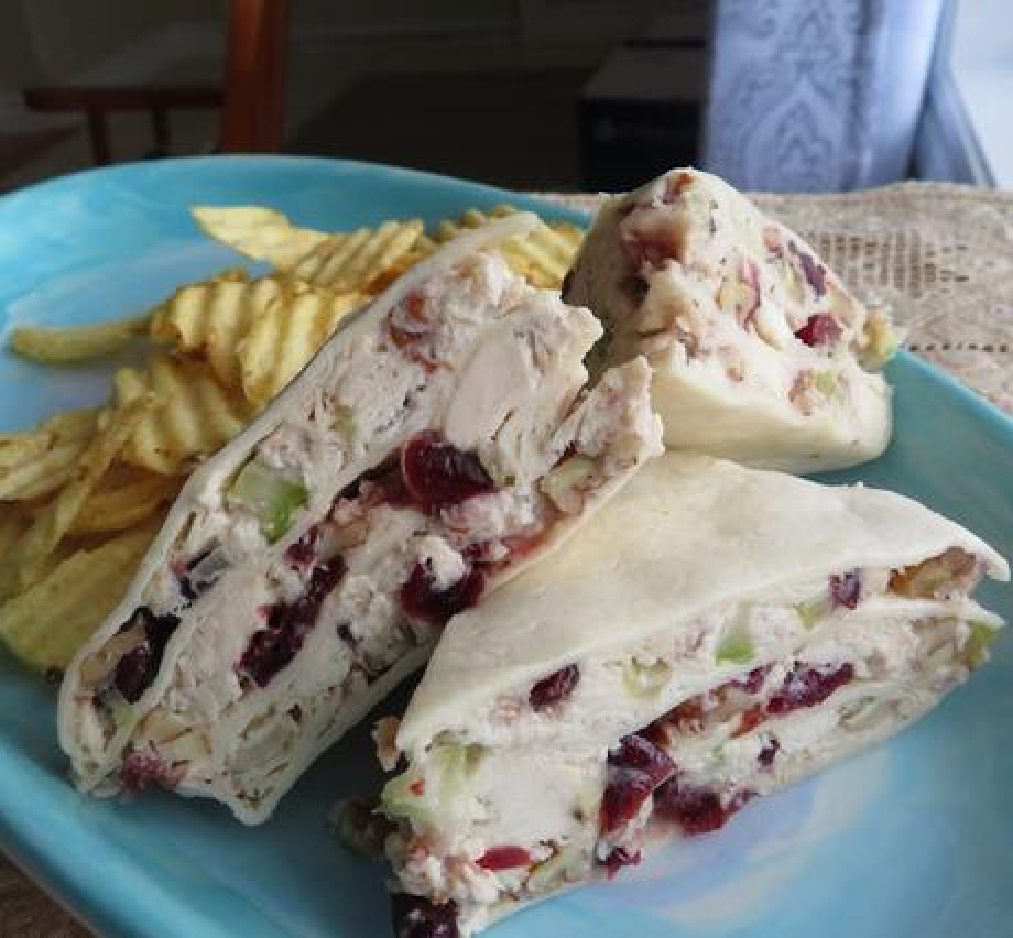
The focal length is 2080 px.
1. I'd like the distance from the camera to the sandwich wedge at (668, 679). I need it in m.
0.337 m
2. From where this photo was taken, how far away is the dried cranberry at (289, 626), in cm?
34.3 cm
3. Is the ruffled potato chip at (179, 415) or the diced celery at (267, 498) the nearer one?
the diced celery
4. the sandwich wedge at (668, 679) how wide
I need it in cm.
5.2 cm
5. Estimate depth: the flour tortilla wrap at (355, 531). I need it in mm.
341 mm
